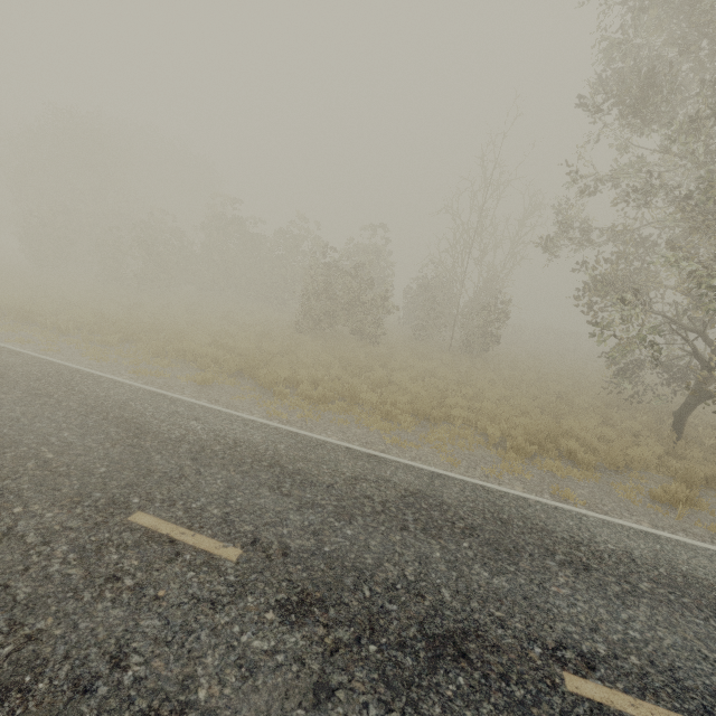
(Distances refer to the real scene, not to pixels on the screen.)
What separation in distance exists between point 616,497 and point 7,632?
965 centimetres

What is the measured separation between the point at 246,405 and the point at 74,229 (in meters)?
26.4

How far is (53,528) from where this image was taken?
407cm

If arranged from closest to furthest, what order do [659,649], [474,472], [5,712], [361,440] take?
[5,712] < [659,649] < [474,472] < [361,440]

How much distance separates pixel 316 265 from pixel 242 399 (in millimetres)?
11341

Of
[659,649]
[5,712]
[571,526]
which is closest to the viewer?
[5,712]

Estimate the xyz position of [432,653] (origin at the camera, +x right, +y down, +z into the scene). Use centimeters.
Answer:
(71, 281, 340)

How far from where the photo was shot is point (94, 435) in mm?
6062

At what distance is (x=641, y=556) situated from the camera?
17.9 ft

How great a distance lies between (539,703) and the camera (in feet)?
10.3

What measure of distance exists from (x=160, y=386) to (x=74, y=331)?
19.0ft

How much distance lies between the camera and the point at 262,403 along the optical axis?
9359 mm

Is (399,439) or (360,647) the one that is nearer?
(360,647)

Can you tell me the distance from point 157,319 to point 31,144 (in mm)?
24180

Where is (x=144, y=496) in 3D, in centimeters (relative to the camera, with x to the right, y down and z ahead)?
(-287, 186, 482)

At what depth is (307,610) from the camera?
362 centimetres

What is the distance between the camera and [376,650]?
3.34 m

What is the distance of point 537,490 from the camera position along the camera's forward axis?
24.0 ft

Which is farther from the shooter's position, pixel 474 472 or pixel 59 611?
pixel 474 472

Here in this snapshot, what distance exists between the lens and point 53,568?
360 centimetres

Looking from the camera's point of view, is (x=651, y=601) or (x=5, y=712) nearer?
(x=5, y=712)

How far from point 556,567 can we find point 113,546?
5.52 meters

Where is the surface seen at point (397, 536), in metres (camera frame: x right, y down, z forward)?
(0.54, 2.45, 4.91)
